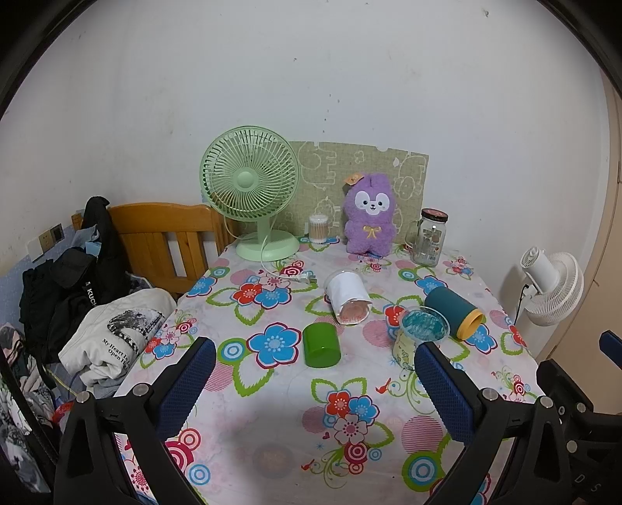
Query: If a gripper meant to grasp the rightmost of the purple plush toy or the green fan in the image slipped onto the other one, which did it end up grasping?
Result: the green fan
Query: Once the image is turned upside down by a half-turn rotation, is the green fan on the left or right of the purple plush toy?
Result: right
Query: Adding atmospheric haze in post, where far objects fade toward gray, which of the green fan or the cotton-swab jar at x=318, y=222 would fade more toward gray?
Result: the cotton-swab jar
